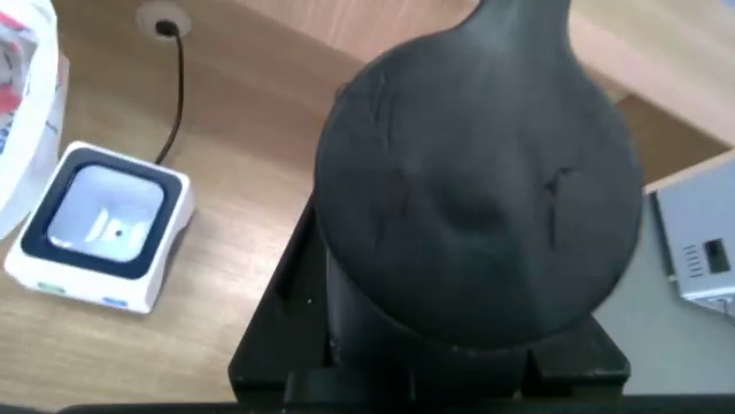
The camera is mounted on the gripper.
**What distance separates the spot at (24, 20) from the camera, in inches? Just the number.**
12.1

